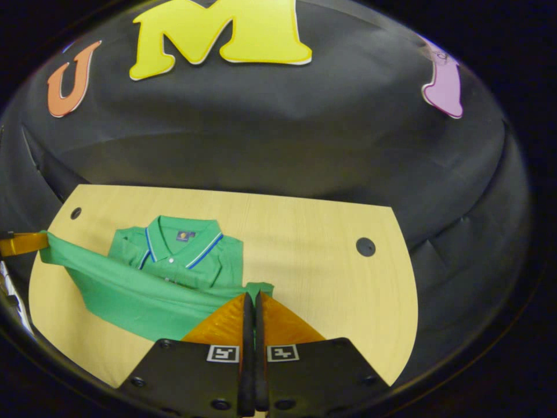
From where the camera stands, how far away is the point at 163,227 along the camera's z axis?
0.367m

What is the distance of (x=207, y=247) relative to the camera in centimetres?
35.4

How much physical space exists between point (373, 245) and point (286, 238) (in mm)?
220

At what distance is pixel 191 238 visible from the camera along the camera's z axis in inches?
14.35

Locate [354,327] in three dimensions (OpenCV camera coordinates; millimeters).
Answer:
(160, 255, 271)

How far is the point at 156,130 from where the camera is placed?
312mm

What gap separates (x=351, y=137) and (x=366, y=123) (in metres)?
0.048

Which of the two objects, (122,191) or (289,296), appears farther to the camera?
(122,191)

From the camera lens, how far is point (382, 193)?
46.8 centimetres

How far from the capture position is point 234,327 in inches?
3.31

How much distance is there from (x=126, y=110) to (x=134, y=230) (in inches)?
13.13

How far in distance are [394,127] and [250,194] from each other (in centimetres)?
39.9

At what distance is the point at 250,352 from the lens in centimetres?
6.2

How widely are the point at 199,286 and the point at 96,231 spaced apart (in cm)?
35.9

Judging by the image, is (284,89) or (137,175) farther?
(137,175)

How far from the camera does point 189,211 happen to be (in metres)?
0.418

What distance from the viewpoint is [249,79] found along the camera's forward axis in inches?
9.54

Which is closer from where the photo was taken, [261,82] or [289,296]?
[261,82]

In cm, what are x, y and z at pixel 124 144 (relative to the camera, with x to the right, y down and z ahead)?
(-38.4, -19.5, 32.6)

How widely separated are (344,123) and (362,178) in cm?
17.4

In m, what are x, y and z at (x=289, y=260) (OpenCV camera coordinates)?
(0.024, 0.117, 0.363)
